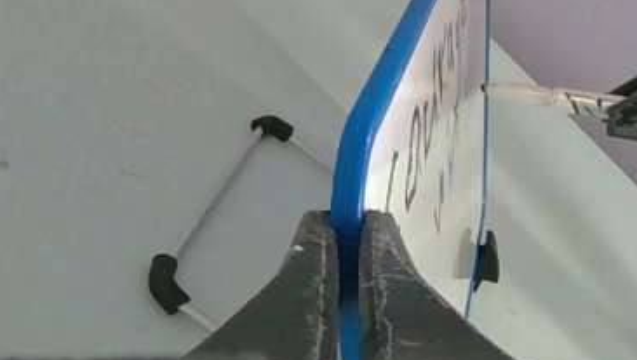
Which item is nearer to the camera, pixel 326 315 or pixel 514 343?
pixel 326 315

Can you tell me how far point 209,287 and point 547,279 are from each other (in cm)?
28.4

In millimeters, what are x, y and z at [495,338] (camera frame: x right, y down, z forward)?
(106, 94, 448)

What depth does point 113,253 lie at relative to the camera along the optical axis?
0.325 m

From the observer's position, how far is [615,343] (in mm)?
531

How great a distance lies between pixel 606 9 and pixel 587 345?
40.6 centimetres

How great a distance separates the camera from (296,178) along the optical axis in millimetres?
431

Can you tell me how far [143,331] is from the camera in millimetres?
310

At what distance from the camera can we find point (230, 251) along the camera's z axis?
0.366m

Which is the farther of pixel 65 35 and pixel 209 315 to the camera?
pixel 65 35

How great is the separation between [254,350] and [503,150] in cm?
57.5

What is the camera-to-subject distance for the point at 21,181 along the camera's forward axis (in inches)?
12.64

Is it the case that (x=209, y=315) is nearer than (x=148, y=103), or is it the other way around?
(x=209, y=315)

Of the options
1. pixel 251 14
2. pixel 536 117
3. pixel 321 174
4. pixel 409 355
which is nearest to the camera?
pixel 409 355

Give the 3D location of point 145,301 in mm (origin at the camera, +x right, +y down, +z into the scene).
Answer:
(-71, 50, 320)

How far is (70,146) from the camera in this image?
34.8 cm

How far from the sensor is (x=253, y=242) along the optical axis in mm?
378

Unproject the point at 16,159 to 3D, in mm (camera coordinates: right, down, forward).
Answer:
(-128, -9, 326)

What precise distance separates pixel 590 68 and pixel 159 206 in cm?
58.6

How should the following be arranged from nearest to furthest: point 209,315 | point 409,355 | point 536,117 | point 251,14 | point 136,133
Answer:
point 409,355, point 209,315, point 136,133, point 251,14, point 536,117

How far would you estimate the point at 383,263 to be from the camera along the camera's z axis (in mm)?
111

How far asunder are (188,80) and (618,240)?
0.422m

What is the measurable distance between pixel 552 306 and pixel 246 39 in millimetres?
277
